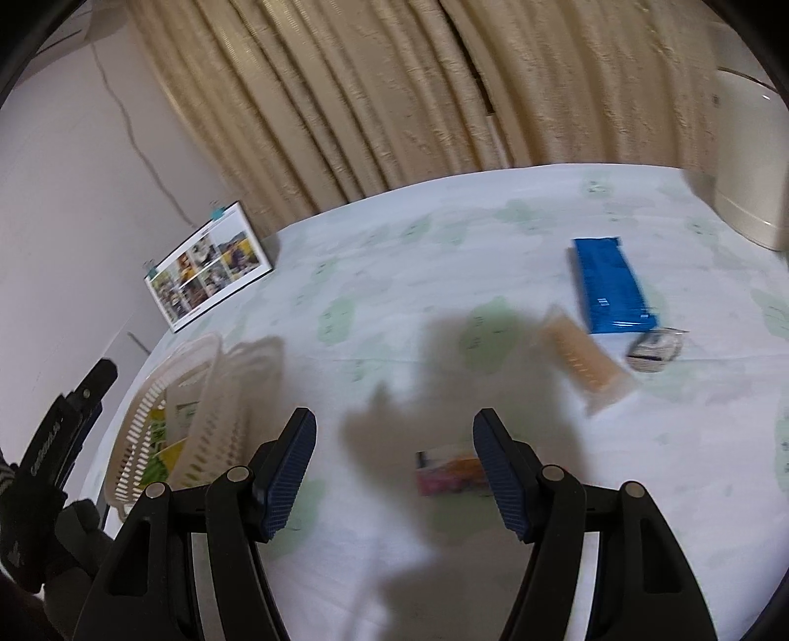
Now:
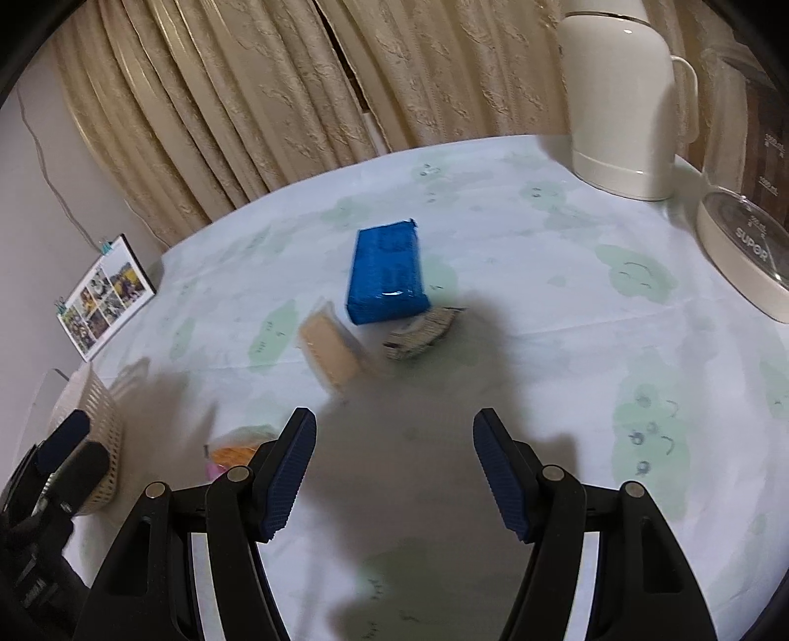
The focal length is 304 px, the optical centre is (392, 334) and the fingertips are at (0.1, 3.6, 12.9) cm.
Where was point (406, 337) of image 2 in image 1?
[659, 351]
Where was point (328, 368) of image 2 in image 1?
[597, 373]
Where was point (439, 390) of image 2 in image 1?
[679, 401]
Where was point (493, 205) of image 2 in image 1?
[670, 236]
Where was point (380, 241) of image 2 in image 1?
[602, 254]
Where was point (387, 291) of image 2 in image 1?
[628, 305]
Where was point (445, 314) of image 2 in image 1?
[675, 334]
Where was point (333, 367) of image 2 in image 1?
[602, 373]
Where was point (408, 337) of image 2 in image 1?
[660, 351]
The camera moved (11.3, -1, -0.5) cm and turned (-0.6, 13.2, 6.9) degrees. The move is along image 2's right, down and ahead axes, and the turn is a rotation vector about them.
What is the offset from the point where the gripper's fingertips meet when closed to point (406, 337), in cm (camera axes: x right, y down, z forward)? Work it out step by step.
Match in image 1: (659, 351)
Lens distortion: too large to triangulate
Depth by eye ≈ 16.6 cm
Right of the camera = (x − centre x) × depth ÷ focal length = (406 − 392) × 16.6 ÷ 304 = 0.8 cm
Down from the camera = (y − centre y) × depth ÷ focal length = (337 − 334) × 16.6 ÷ 304 = 0.2 cm
Offset = (right, down, depth) − fingertips = (0.8, 0.2, 16.6) − (0.1, 3.6, 12.9) = (0.7, -3.4, 3.7) cm
Is that point where the fingertips would close? no
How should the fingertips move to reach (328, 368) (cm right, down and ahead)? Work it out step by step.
Match in image 1: (597, 373)
Lens distortion: too large to triangulate
Depth by eye ≈ 16.1 cm
Right of the camera = (x − centre x) × depth ÷ focal length = (328 − 392) × 16.1 ÷ 304 = -3.4 cm
Down from the camera = (y − centre y) × depth ÷ focal length = (368 − 334) × 16.1 ÷ 304 = 1.8 cm
Offset = (right, down, depth) − fingertips = (-3.4, 1.8, 16.1) − (0.1, 3.6, 12.9) = (-3.5, -1.8, 3.2) cm
Is that point where the fingertips would close? no
